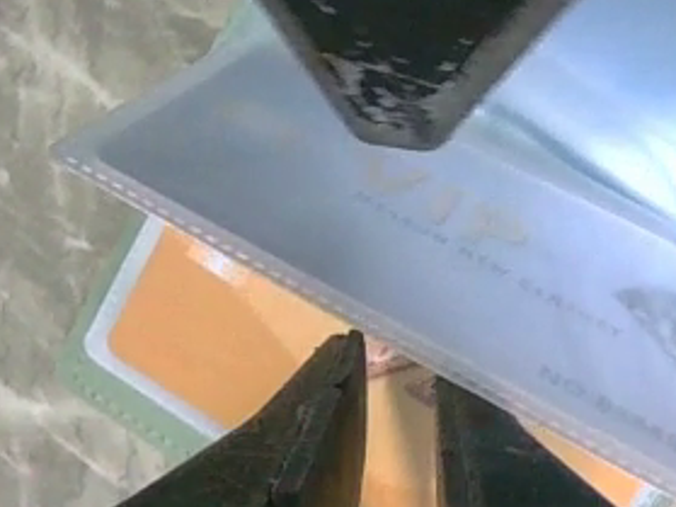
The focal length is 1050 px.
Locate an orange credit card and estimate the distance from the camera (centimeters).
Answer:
[226, 345], 18.8 centimeters

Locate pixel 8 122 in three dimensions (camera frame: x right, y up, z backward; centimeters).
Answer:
(-5.8, 2.3, -19.2)

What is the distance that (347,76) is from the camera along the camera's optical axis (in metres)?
0.120

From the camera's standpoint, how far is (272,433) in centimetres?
10.6

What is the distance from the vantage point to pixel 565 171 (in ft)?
0.529

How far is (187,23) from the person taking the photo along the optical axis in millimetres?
177

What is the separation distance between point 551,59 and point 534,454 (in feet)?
0.265

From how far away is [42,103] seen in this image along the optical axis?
189 millimetres

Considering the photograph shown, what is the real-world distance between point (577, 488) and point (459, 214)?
0.205ft

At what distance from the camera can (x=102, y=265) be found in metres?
0.194

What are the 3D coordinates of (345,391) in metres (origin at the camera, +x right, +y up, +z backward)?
(0.001, -0.016, -0.124)

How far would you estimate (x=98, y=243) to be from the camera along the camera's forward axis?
193 mm

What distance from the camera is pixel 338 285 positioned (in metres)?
0.128

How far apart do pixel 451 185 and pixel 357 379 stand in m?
0.033
